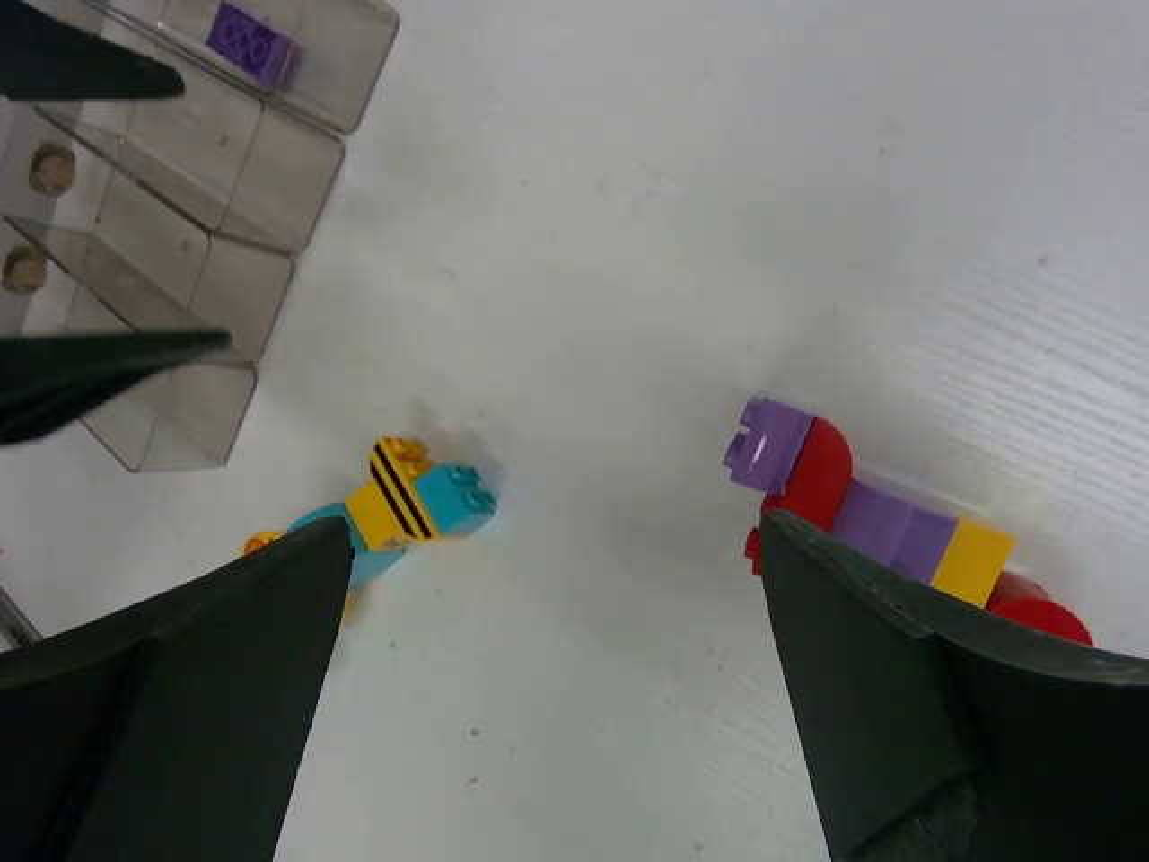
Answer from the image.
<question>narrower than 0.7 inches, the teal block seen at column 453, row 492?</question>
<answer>no</answer>
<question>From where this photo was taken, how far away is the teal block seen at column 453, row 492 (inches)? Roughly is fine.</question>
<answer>14</answer>
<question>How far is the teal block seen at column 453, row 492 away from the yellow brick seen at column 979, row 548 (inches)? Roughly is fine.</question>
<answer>9</answer>
